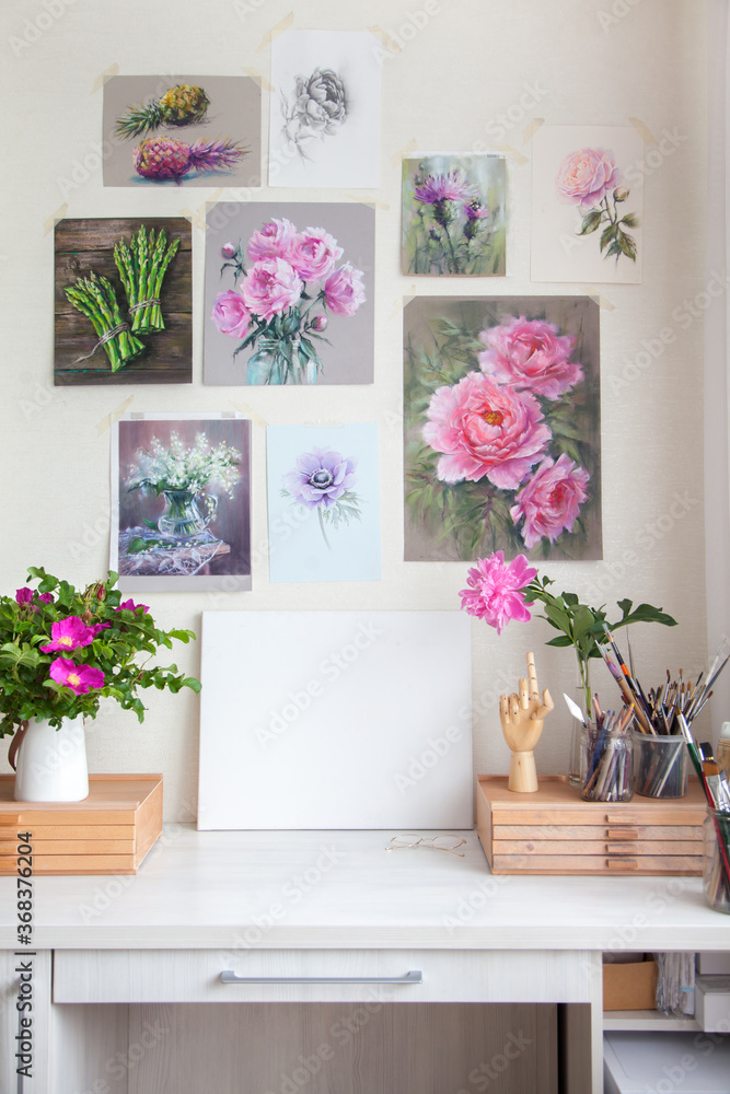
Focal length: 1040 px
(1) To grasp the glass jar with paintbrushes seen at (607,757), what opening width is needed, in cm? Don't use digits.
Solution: nine centimetres
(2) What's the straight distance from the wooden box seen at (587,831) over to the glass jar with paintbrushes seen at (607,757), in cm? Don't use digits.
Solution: thirteen centimetres
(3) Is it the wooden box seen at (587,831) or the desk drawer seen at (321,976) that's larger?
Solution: the desk drawer
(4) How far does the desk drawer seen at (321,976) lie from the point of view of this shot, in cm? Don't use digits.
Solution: one hundred sixty-two centimetres
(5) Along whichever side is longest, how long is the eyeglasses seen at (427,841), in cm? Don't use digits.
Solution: fourteen centimetres
